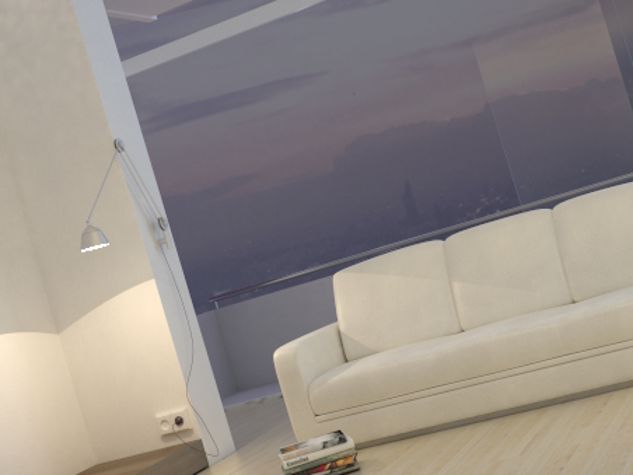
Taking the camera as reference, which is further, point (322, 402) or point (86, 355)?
point (86, 355)

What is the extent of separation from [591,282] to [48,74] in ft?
10.6

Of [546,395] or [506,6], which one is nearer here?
[546,395]

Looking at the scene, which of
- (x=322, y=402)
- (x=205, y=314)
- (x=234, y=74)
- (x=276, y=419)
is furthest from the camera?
(x=234, y=74)

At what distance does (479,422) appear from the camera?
5.71 meters

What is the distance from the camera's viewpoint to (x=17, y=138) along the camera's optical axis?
7.12 meters

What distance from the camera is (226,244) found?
13589mm

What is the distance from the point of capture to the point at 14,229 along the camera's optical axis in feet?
23.1

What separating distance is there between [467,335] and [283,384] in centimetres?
92

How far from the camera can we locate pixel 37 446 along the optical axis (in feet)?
21.9

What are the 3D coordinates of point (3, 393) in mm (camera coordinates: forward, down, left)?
(6536, 824, 1659)

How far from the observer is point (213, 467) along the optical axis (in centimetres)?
680

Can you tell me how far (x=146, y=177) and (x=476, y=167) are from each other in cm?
801

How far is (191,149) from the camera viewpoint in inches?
535

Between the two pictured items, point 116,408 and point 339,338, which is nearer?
point 339,338

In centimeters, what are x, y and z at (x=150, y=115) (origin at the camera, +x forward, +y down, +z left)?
(1349, -133, 181)

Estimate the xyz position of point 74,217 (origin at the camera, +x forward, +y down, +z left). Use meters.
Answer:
(7.03, -0.11, 1.37)

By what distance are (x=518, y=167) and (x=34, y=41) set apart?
11.6ft

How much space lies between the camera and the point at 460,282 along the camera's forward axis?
6.29 m

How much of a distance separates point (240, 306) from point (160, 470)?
446 centimetres

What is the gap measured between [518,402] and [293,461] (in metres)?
1.07

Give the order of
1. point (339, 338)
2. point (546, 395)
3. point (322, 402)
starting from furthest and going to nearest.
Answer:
point (339, 338), point (322, 402), point (546, 395)

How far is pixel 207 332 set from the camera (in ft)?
34.9
